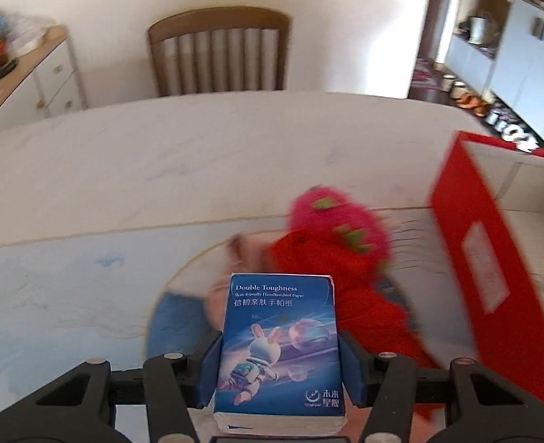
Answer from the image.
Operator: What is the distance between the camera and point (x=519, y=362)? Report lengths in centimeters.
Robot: 20.2
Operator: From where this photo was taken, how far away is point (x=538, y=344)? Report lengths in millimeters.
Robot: 183
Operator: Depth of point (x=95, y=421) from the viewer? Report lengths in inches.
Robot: 2.3
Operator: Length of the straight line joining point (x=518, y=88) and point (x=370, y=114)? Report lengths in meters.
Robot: 2.159
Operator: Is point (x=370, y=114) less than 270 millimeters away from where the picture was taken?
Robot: No
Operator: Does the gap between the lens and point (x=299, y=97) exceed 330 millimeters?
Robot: Yes
